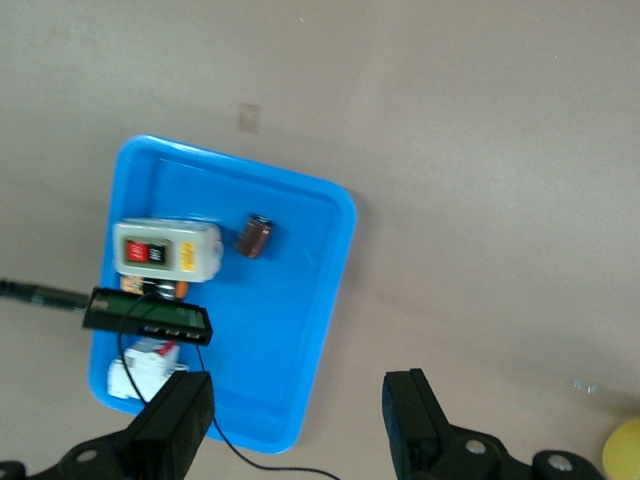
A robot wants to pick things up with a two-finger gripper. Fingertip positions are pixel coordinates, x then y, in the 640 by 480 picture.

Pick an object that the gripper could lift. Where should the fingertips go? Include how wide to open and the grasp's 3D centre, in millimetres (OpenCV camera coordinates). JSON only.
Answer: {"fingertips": [[238, 224], [276, 245]], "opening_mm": 49, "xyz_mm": [-73, -10, 433]}

